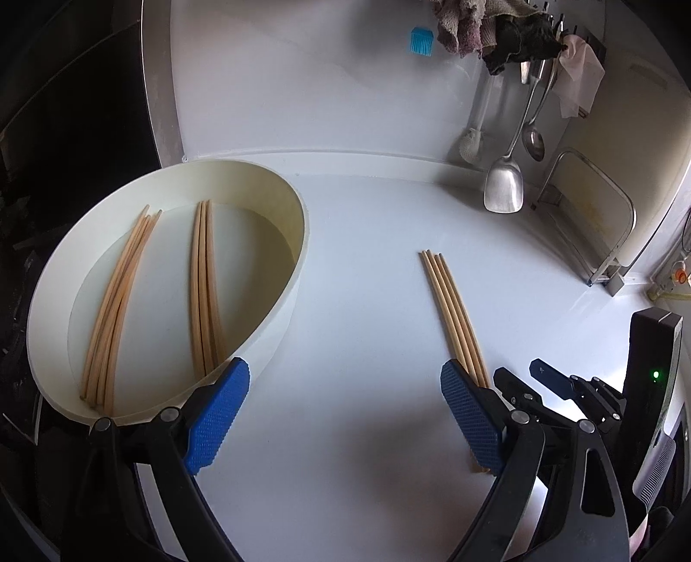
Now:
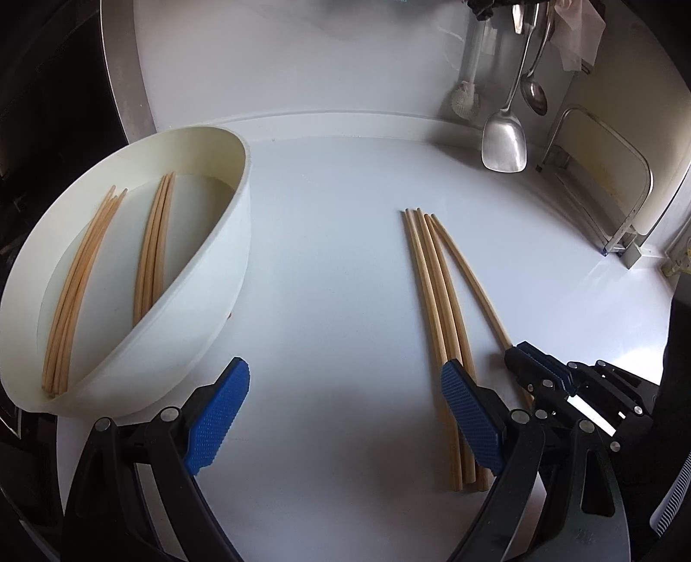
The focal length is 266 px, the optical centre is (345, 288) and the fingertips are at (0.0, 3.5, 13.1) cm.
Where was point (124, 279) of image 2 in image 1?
[172, 299]
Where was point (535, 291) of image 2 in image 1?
[526, 320]
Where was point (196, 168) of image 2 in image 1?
[233, 199]
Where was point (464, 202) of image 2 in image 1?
[467, 243]
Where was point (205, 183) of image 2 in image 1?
[243, 214]
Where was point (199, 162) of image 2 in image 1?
[236, 194]
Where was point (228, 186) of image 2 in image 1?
[267, 220]
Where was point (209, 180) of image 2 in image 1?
[246, 212]
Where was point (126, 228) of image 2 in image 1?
[166, 248]
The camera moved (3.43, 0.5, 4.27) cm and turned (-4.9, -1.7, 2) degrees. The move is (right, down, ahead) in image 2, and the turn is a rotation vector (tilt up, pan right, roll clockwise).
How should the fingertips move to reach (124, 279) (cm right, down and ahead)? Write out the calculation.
Match in image 1: (172, 299)
Lens distortion: too large to triangulate
Depth ≈ 16.0 cm
Right of the camera ≈ -18.0 cm
Down from the camera ≈ -0.7 cm
Offset = (right, down, depth) − fingertips = (-18.0, -0.7, 16.0) − (0.0, 3.5, 13.1) = (-18.0, -4.2, 2.9) cm
Is that point where the fingertips would close? no
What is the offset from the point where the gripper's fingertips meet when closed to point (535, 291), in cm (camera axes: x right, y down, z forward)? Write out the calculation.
Match in image 1: (526, 320)
Lens distortion: too large to triangulate
Depth ≈ 20.8 cm
Right of the camera ≈ 18.2 cm
Down from the camera ≈ 0.2 cm
Offset = (right, down, depth) − fingertips = (18.2, 0.2, 20.8) − (0.0, 3.5, 13.1) = (18.2, -3.3, 7.7) cm
Is that point where the fingertips would close? no
